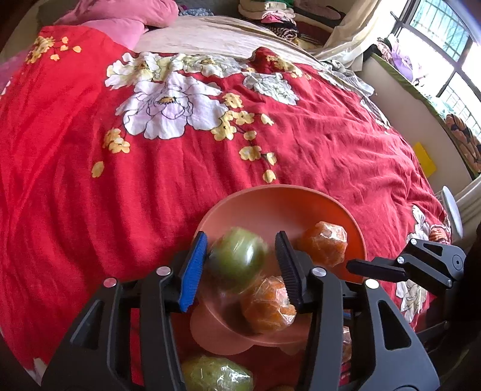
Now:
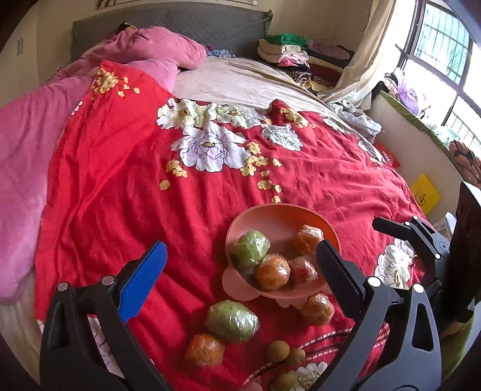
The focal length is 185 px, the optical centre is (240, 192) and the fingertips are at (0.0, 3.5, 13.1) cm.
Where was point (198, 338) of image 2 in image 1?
out of view
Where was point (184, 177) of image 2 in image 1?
[125, 152]
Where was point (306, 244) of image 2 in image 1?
[325, 256]
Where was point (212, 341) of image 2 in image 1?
out of view
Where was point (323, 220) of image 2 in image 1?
[339, 206]
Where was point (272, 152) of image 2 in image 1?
[259, 104]
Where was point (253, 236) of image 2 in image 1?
[237, 242]
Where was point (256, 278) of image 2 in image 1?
[245, 316]
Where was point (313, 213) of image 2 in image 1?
[326, 198]
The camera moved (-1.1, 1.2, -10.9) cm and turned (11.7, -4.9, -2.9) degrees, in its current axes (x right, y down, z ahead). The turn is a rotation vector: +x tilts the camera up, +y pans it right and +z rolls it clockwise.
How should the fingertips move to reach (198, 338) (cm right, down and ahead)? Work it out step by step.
Match in image 1: out of view, so can't triangulate
Estimated depth ≈ 13.6 cm
Right of the camera ≈ -4.0 cm
Down from the camera ≈ 14.2 cm
Offset = (right, down, depth) - fingertips = (-4.0, 14.2, 13.6) - (0.0, 3.5, 13.1) = (-4.0, 10.7, 0.5) cm
Would closing now pinch that exact spot? no
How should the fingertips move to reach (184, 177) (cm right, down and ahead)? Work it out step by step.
Match in image 1: (125, 152)
Lens distortion: too large to triangulate
Estimated depth ≈ 27.5 cm
Right of the camera ≈ -8.5 cm
Down from the camera ≈ -2.3 cm
Offset = (right, down, depth) - fingertips = (-8.5, -2.3, 27.5) - (0.0, 3.5, 13.1) = (-8.5, -5.8, 14.4) cm
Would closing now pinch that exact spot? no
